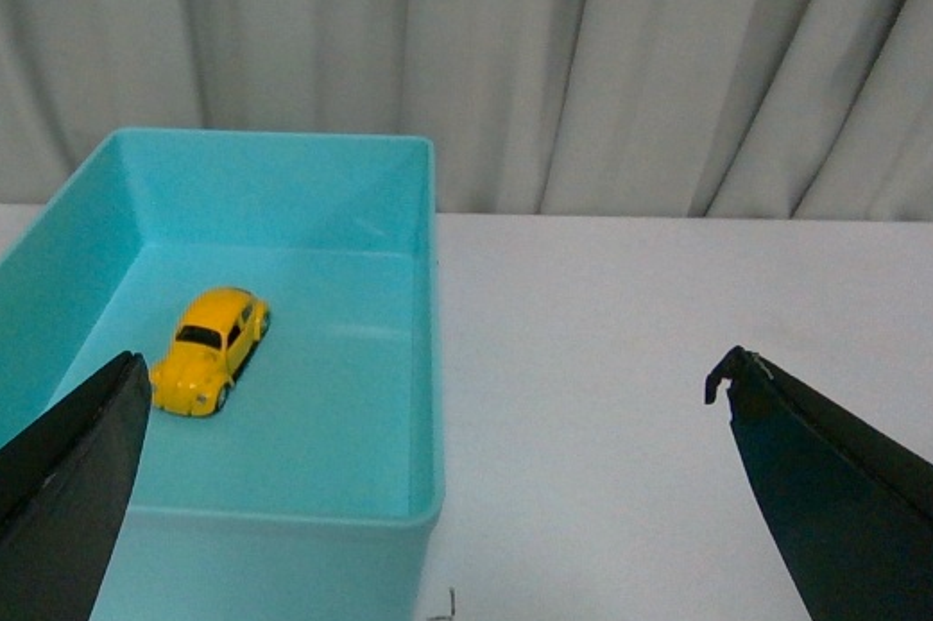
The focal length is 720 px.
the toy at (224, 323) real width (cm):
4
distance the toy at (224, 323) to the teal bin at (117, 251) (cm):
16
larger camera distance the teal bin or the toy at (224, 323):
teal bin
the toy at (224, 323) length (cm):
8
